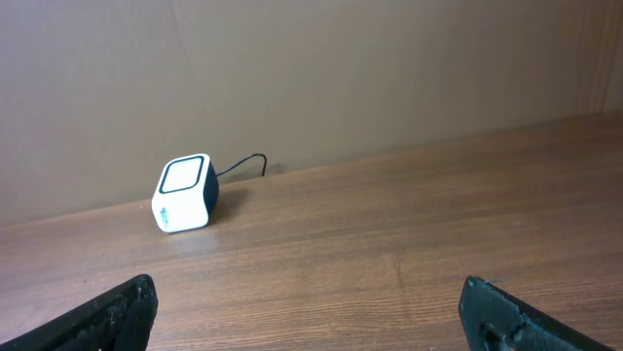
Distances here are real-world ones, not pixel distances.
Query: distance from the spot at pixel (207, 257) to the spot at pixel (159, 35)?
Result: 40.0 cm
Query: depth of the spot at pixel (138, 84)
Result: 59.5 cm
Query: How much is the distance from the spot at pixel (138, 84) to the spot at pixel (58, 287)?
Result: 36.5 cm
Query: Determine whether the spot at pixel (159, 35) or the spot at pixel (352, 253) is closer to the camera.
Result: The spot at pixel (352, 253)
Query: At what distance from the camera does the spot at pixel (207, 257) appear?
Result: 44.1 cm
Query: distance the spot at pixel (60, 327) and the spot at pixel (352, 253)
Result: 34.2 cm
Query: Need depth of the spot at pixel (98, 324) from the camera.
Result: 7.0 cm
